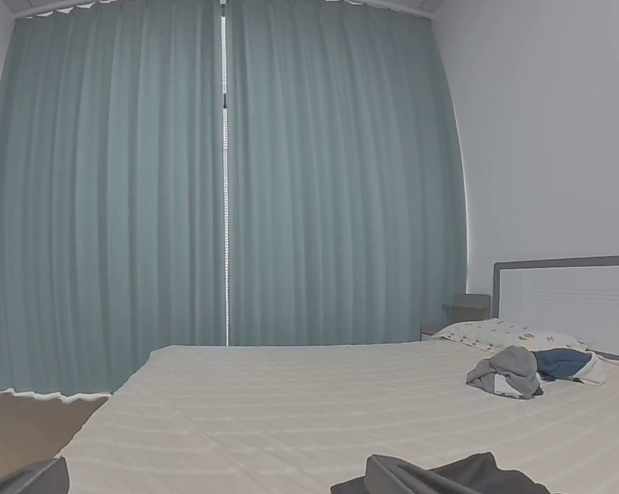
[INFO] depth to pixel x=423, y=415 (m): 0.74
[INFO] nearer item, pixel x=313, y=46 vs pixel x=37, y=397: pixel x=37, y=397
[INFO] distance from camera to pixel x=157, y=355 (m): 1.25
[INFO] Euclidean pixel x=37, y=397–pixel x=313, y=46 (m): 3.05
[INFO] front-most of pixel x=384, y=220, pixel x=478, y=442: pixel x=478, y=442
[INFO] pixel x=157, y=355 → pixel x=300, y=236 length (m): 1.10
[INFO] camera-to-pixel x=300, y=236 distance (m): 2.01
